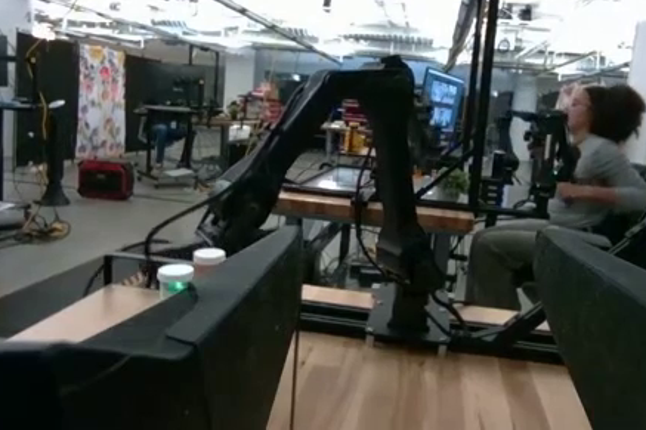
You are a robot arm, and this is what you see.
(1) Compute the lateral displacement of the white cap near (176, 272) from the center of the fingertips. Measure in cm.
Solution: left: 17.5
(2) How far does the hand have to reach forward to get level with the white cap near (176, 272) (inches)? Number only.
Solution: 9.0
